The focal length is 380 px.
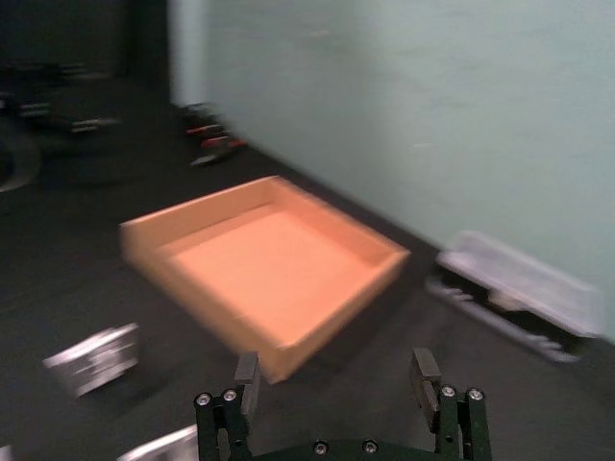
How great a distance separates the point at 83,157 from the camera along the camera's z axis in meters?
0.510

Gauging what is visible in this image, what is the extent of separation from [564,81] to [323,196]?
42.1 cm

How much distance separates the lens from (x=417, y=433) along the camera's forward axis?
28.2 cm

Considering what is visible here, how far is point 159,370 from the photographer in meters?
0.280

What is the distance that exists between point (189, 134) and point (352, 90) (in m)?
0.376

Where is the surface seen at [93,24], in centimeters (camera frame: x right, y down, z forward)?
(-45.5, -44.3, 80.1)

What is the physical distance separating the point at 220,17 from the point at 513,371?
3.437 feet

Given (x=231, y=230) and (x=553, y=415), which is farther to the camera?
(x=231, y=230)

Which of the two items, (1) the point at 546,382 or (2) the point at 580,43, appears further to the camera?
(2) the point at 580,43

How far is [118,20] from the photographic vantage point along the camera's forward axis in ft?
2.724

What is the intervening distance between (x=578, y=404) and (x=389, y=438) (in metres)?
0.199

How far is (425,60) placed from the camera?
27.94 inches

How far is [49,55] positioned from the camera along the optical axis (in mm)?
785

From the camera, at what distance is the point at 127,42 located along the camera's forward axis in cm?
87.4

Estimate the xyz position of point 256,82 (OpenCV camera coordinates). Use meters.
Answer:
(-0.133, -0.393, 0.994)

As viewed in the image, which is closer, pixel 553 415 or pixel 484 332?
pixel 553 415

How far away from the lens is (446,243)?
2.607 feet
